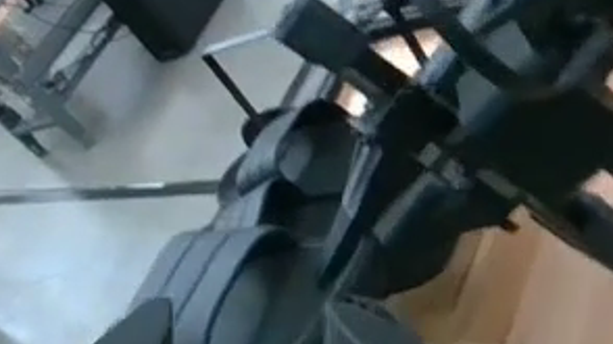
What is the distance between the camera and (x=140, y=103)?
3716 mm

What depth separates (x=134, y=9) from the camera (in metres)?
3.60

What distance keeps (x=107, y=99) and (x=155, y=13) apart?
0.73m

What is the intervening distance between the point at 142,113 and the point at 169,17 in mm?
545

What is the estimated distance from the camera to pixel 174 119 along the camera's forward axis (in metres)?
3.33

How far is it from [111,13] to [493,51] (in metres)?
3.85

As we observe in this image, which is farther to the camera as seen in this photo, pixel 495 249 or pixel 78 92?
pixel 78 92

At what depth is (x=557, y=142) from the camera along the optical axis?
0.26 meters

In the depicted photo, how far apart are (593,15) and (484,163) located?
0.06 m

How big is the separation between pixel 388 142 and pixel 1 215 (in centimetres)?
396.5

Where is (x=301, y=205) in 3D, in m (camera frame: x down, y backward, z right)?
(0.028, -0.570, -0.006)

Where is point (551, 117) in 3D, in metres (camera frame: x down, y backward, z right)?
(-0.019, -0.259, 0.085)

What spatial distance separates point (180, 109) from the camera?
335.6cm

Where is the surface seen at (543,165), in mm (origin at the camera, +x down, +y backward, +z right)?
(-2, -267, 86)

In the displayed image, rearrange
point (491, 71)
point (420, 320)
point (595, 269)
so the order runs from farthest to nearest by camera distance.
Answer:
point (420, 320) → point (595, 269) → point (491, 71)

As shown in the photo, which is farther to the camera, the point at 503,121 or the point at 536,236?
the point at 536,236

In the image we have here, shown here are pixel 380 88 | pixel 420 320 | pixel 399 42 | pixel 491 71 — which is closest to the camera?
pixel 491 71

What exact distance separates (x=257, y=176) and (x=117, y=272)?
223.8 centimetres

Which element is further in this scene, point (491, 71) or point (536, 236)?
point (536, 236)

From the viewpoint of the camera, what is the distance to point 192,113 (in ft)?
10.69

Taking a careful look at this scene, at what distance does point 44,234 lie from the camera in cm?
328.4

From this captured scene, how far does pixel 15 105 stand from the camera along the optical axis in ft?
12.10

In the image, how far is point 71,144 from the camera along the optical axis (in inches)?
153.78
